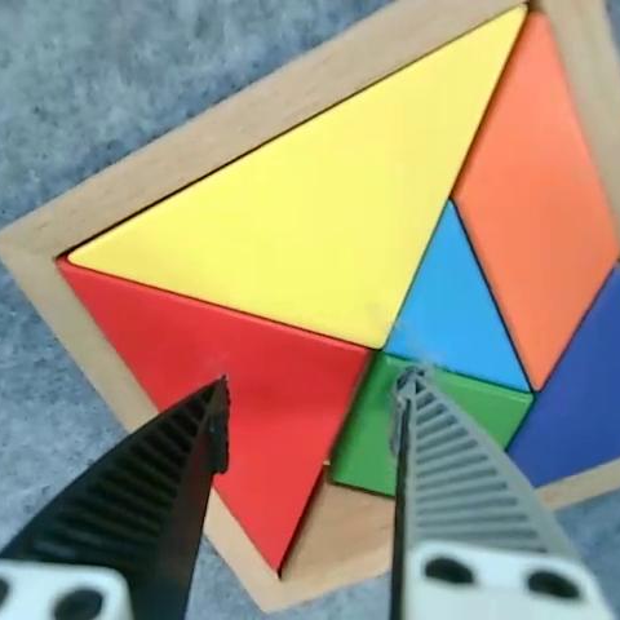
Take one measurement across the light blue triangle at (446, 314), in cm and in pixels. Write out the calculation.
True size: about 2.2 cm
Opposite edges: (388, 339), (490, 296)
Apparent size = sqrt((490 - 388)^2 + (339 - 296)^2) = 111 px
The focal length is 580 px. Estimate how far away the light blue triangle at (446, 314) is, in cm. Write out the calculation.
Depth = focal length * true size / apparent size = 580 * 2.2 / 111 = 11.5 cm
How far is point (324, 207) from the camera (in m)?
0.113
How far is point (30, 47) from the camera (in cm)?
11.2
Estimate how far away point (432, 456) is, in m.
0.097
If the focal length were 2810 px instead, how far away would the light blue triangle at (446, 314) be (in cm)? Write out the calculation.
Depth = focal length * true size / apparent size = 2810 * 2.2 / 111 = 55.7 cm
